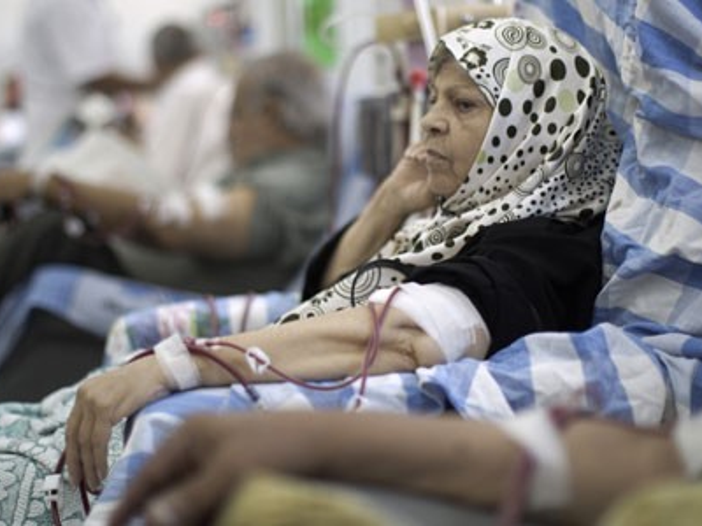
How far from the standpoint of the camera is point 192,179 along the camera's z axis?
432 centimetres

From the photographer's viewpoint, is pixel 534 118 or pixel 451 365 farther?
pixel 534 118

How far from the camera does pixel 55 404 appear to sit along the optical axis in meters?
1.93

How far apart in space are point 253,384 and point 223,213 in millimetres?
1824

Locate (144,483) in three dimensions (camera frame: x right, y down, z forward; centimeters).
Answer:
(-17, 18, 103)

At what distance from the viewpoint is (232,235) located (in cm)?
333

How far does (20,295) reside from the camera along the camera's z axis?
3.06 meters

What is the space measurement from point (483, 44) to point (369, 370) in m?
0.53

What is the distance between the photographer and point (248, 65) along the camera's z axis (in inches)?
143

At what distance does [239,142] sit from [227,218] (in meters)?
0.34

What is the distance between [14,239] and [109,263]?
0.84 feet

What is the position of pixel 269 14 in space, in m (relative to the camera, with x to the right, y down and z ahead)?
(-0.35, -1.08, 5.37)

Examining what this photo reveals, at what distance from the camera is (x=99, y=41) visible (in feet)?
16.7

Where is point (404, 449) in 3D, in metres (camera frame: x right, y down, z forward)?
(0.04, 0.15, 0.98)

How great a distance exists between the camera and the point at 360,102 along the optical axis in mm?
3294

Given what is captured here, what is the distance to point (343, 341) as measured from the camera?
1.60 m

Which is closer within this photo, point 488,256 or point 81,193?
point 488,256

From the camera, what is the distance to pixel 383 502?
98 cm

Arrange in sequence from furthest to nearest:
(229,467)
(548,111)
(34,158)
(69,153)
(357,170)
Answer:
(34,158) → (69,153) → (357,170) → (548,111) → (229,467)

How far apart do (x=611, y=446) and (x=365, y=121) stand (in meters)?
2.23

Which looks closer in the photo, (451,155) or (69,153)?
(451,155)

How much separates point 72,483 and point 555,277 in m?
0.68

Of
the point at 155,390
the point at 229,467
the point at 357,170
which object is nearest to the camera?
the point at 229,467
